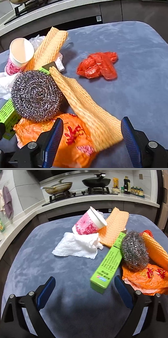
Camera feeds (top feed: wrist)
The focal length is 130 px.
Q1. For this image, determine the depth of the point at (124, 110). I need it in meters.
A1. 0.183 meters

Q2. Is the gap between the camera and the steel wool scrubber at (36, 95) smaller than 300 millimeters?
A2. yes

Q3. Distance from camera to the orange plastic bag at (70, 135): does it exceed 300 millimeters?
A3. no

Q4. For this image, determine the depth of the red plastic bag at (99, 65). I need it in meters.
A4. 0.216 meters

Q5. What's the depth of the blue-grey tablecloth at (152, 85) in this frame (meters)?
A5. 0.200 meters

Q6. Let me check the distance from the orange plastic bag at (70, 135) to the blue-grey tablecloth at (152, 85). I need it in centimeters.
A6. 16.0 centimeters

